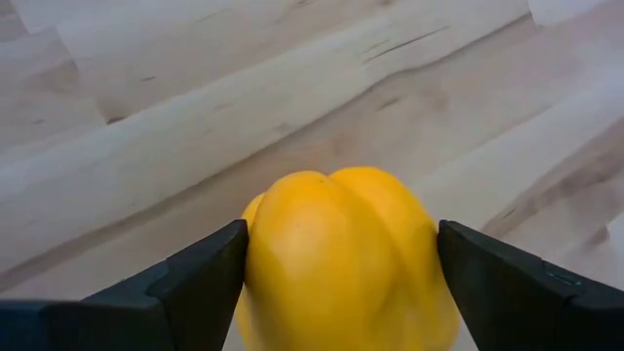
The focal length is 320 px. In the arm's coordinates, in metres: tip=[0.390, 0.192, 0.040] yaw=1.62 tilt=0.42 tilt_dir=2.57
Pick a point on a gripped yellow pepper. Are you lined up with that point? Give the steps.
Gripped yellow pepper: at (345, 291)
Where the gripper would land: (343, 233)
Offset right in the picture: about -0.008 m
Offset up in the picture: about -0.013 m
Picture right, in the arm's axes = (cos(yaw), sin(yaw)) = (cos(1.62), sin(1.62)) = (-0.049, 0.999)
Picture up, in the arm's axes = (-sin(yaw), cos(yaw)) = (-0.999, -0.049)
Move = offset right * picture right + offset up * picture up = -0.008 * (-0.049, 0.999) + (-0.013) * (-0.999, -0.049) = (0.013, -0.007) m
New position = tip + move = (0.390, 0.192) + (0.013, -0.007) = (0.403, 0.185) m
Distance to move = sqrt(0.013^2 + (-0.007)^2) = 0.015 m
Lined up (within 0.02 m)? 0.015 < 0.02, so yes
